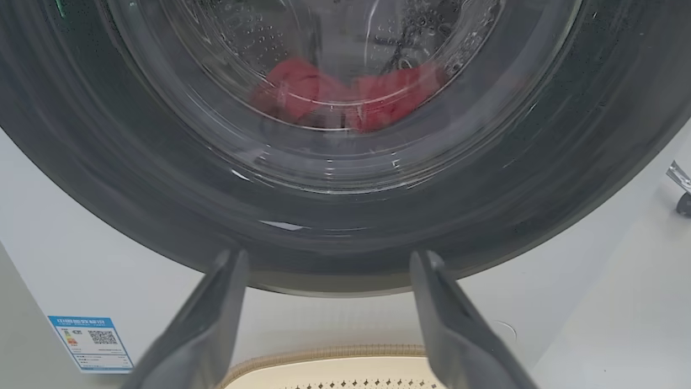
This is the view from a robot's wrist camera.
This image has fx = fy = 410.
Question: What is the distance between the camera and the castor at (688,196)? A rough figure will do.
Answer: Roughly 90 cm

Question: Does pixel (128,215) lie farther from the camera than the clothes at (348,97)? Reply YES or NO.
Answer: NO

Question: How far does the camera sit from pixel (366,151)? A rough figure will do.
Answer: Roughly 33 cm

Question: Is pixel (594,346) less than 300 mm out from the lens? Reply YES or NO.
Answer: NO

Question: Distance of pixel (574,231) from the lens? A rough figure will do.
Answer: Roughly 37 cm

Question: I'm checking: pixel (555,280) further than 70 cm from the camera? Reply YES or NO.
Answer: NO

